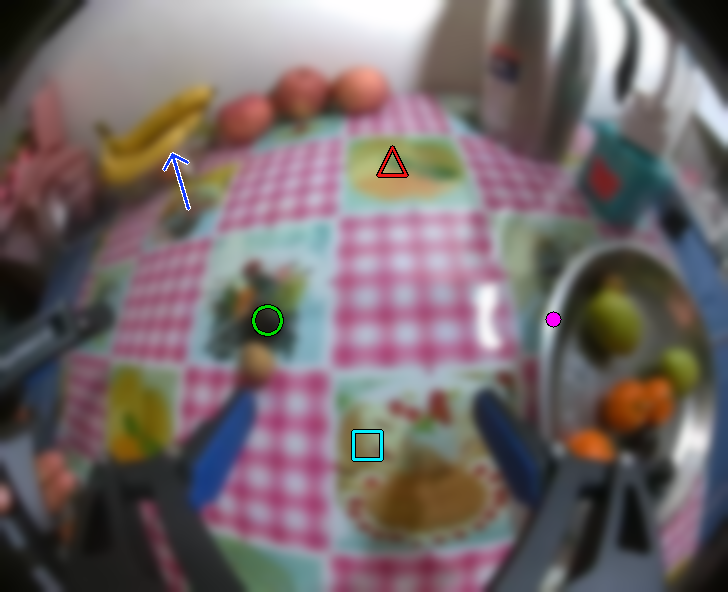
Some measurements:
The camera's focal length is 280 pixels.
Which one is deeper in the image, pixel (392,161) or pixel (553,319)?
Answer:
pixel (392,161)
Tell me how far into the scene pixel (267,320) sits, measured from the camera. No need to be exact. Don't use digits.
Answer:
seventeen centimetres
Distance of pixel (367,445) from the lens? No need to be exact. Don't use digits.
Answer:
fifteen centimetres
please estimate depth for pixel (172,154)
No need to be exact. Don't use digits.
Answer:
twenty-five centimetres
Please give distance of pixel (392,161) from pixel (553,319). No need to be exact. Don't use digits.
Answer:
twenty centimetres
